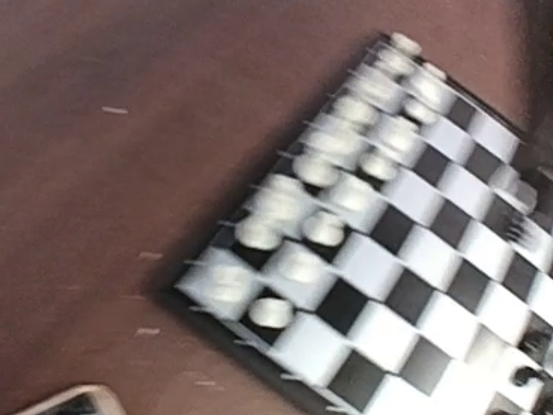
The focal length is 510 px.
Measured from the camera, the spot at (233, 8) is 40.6 cm away.
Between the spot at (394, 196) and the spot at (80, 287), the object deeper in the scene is the spot at (394, 196).
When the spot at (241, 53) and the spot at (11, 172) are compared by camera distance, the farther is the spot at (241, 53).
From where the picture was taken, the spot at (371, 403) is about 27.2 cm away.
